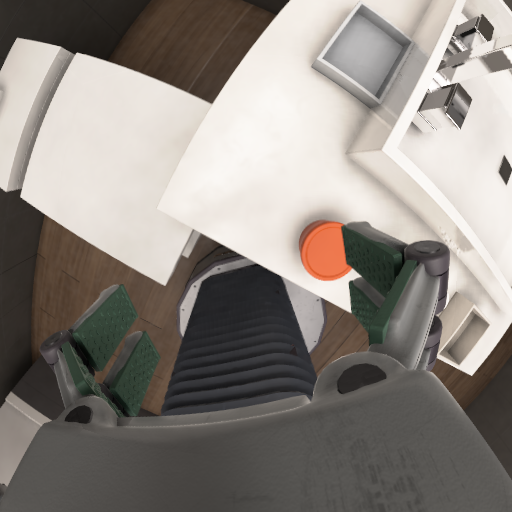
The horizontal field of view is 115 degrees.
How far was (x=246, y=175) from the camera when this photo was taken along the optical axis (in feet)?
1.03

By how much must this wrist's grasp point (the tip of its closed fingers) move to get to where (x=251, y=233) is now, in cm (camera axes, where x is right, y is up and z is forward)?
(0.2, 5.2, 21.1)

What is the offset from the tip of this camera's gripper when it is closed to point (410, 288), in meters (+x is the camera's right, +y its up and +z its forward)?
(0.046, 0.015, -0.071)

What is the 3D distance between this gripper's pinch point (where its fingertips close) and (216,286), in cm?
67.7

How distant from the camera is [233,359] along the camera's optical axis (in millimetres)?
456

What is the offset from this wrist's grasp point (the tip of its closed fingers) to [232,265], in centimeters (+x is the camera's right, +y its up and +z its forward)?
(-7.2, -1.0, 73.9)

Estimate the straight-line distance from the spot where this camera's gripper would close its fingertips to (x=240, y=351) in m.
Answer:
0.37

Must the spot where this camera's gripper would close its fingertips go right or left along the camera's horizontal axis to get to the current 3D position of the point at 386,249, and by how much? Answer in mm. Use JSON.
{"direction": "right", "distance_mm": 52}

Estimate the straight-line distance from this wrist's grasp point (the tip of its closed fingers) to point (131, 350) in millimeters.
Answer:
62

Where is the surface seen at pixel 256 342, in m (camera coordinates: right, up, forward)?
(0.001, -0.171, 0.486)

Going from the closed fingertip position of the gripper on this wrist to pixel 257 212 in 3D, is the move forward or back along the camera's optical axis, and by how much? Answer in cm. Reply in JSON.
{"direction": "forward", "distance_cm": 20.2}

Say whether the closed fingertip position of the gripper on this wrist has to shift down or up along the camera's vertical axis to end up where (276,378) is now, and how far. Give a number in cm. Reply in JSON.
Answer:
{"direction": "down", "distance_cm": 17.1}

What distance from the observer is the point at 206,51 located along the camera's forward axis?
0.82 meters

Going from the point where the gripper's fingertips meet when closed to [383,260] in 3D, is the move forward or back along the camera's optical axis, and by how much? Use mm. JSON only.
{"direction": "back", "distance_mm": 45}

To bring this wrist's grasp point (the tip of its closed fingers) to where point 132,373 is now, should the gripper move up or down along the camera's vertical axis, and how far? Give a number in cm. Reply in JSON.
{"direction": "down", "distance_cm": 3.3}

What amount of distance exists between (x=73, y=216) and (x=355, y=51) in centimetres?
59.5

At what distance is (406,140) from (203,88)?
2.951 feet

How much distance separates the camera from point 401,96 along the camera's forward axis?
0.702 ft

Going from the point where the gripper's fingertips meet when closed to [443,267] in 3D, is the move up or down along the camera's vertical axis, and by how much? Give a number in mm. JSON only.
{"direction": "up", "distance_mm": 19}

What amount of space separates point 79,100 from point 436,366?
7.813 feet
